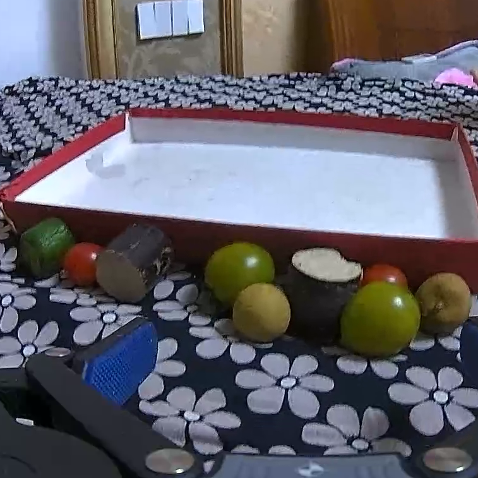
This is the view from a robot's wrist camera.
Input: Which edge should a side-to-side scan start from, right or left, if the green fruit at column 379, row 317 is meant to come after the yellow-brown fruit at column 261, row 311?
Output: Left
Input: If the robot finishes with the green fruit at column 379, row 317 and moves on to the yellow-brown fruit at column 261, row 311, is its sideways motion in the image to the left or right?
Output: Left
